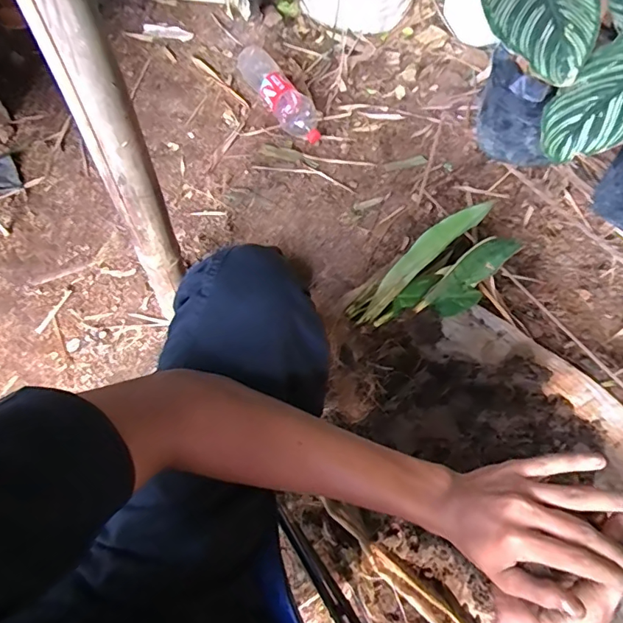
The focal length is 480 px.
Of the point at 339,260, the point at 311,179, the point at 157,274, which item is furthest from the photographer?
the point at 311,179

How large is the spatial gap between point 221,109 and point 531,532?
118.8cm

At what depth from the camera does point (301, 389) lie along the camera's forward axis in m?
0.456

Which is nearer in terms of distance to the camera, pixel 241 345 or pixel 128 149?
pixel 241 345

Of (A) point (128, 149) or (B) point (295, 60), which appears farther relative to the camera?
(B) point (295, 60)

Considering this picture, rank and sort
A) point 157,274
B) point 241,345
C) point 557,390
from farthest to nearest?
point 557,390 → point 157,274 → point 241,345

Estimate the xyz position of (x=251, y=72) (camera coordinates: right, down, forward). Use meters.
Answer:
(-0.159, -0.633, 1.268)

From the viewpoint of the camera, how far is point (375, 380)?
2.583 feet

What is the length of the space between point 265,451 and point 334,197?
2.725 ft

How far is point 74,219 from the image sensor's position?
42.02 inches

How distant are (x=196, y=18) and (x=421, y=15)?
64.2cm

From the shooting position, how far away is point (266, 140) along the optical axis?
3.915ft

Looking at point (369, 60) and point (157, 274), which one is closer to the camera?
point (157, 274)

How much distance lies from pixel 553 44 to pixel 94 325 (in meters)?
0.870

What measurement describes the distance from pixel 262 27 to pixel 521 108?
944 mm

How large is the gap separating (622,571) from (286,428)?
263mm

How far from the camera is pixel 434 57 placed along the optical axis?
131.0 centimetres

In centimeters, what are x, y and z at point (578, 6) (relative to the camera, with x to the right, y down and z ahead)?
(29.3, -33.4, 52.5)

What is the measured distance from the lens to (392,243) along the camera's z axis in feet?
3.418

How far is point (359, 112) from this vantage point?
48.88 inches

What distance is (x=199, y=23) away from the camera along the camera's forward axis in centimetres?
135.7

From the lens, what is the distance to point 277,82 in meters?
1.178

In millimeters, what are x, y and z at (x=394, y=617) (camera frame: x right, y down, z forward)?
(125, 461, 721)
